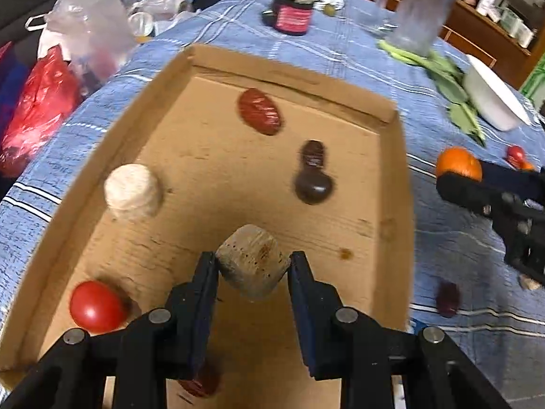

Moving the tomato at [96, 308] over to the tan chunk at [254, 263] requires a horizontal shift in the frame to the right.
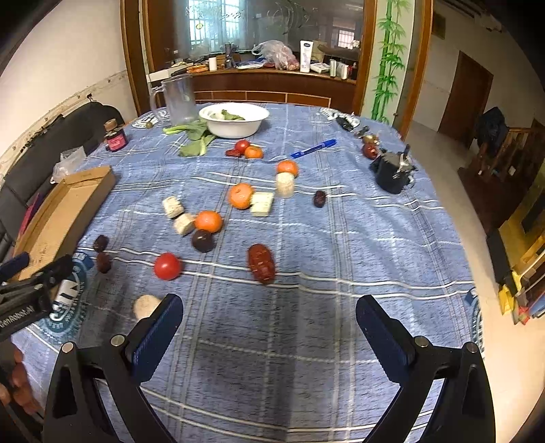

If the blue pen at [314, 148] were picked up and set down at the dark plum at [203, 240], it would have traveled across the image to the left.
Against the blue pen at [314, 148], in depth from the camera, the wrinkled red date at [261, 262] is closer.
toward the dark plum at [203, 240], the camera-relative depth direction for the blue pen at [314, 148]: closer
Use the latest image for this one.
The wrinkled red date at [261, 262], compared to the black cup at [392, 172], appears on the left side in the image.
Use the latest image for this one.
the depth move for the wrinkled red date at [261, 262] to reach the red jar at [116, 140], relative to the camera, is farther
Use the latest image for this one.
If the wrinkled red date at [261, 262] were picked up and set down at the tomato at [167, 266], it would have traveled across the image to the left.
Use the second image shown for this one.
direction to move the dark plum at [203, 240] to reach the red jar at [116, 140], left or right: left
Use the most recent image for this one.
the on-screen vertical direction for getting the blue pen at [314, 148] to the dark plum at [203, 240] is down
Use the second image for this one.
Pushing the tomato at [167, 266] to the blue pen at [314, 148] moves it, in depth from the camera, farther
